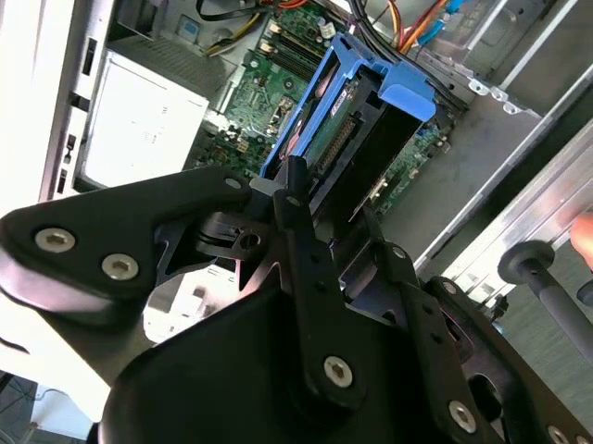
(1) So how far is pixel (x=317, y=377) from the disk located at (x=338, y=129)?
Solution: approximately 9.4 centimetres
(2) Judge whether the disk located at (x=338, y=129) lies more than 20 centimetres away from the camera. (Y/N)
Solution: N
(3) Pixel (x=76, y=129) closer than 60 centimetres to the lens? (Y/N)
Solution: Y
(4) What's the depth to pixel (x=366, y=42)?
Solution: approximately 33.6 centimetres
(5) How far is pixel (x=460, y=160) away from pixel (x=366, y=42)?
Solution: approximately 16.2 centimetres
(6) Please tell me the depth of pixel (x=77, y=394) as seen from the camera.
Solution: approximately 6.8 centimetres
